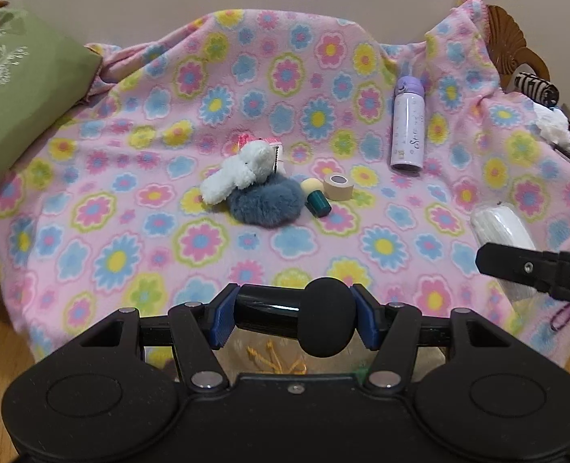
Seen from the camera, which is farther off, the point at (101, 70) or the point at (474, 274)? The point at (101, 70).
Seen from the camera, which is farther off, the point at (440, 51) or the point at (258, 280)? The point at (440, 51).
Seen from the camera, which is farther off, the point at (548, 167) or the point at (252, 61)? The point at (252, 61).
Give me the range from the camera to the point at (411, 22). 18.7 inches.
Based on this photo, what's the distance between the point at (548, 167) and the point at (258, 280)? 16.8 inches.
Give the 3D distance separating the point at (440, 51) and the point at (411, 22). 4.0 inches.
